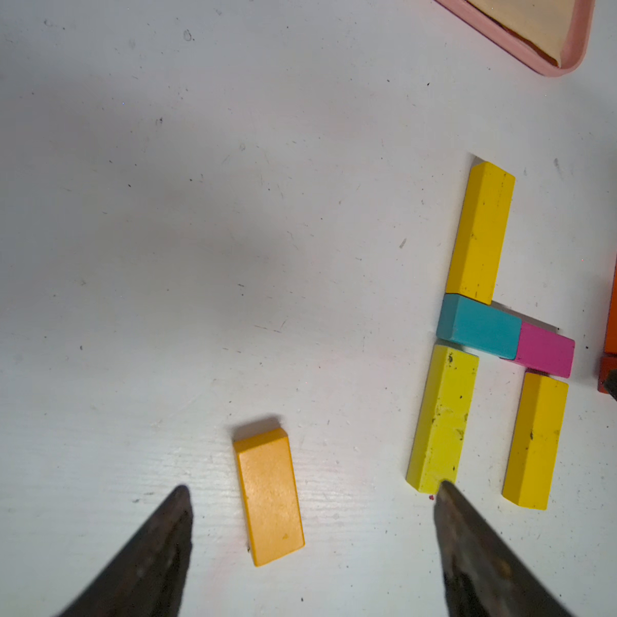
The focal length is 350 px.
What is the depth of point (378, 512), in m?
0.222
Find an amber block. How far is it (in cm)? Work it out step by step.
Pixel: (268, 496)
Opposite edges: (243, 501), (297, 492)
Size in pixels = √((297 - 243)² + (501 - 492)²) = 55 px
Physical size ≈ 2.9 cm
Depth = focal length · physical size / size in pixels = 350 · 2.9 / 55 = 18.5 cm
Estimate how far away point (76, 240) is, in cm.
16.6
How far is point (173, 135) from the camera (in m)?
0.181
